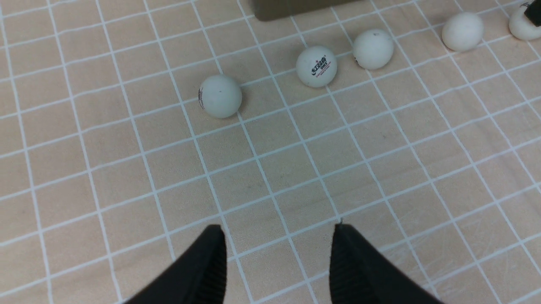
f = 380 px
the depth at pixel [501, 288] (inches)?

Roughly 12.8 inches.

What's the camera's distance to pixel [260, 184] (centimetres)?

I'd say 34.6 centimetres.

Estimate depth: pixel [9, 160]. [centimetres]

About 34.1 centimetres.

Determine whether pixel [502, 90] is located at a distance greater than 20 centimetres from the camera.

yes

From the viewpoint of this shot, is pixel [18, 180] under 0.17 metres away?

no

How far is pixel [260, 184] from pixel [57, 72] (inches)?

That's roughly 9.1 inches.

